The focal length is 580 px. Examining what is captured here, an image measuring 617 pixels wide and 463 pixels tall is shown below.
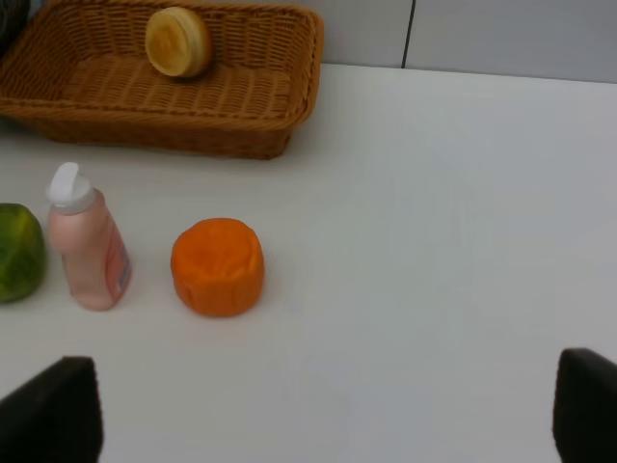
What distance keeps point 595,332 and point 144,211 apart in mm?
367

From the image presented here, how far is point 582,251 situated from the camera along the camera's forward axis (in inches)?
18.58

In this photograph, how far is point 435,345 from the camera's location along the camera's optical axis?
1.355 feet

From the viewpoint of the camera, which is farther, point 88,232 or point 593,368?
point 88,232

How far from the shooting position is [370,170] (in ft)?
1.762

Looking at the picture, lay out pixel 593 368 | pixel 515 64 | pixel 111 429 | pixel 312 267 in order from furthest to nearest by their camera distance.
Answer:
pixel 515 64 > pixel 312 267 > pixel 111 429 > pixel 593 368

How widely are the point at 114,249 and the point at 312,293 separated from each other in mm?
148

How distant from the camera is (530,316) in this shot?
430mm

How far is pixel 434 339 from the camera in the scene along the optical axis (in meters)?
0.417

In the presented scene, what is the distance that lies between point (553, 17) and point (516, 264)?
0.280 m

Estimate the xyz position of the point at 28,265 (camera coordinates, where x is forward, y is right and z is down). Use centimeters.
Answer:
(42.5, -20.2, 2.2)

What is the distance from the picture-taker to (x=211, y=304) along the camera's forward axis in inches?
15.98

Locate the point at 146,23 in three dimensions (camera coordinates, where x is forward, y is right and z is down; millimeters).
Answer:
(619, -170, -223)

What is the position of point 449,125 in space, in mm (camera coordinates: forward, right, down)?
(581, 142, -109)

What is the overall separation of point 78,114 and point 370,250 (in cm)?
26.8

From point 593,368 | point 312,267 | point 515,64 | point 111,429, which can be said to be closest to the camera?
point 593,368

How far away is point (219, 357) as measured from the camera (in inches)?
16.00

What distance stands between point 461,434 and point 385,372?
0.201ft

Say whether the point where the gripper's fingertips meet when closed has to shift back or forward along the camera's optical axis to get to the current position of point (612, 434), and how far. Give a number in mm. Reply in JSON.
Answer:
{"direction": "back", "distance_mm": 21}

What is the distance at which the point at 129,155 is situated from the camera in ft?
1.798

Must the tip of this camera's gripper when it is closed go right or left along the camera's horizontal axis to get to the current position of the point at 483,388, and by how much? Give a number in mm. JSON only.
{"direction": "right", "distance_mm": 113}

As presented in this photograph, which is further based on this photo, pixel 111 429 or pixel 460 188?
pixel 460 188

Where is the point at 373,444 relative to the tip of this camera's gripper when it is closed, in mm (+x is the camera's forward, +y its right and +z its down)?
(246, 37, 100)

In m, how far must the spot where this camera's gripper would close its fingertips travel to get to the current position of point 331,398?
0.277

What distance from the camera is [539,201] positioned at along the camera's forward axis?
1.675 feet

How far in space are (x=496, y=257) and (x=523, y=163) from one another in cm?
12.3

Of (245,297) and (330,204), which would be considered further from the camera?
(330,204)
